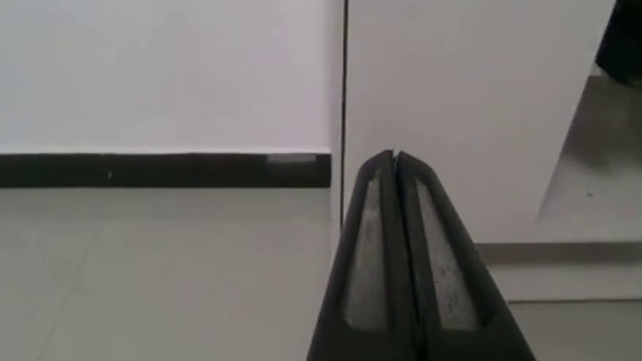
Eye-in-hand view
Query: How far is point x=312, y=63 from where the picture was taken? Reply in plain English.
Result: About 35.8 in.
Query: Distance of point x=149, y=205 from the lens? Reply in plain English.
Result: Somewhere near 40.2 in.
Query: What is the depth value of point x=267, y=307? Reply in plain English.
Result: I'd estimate 34.1 in.
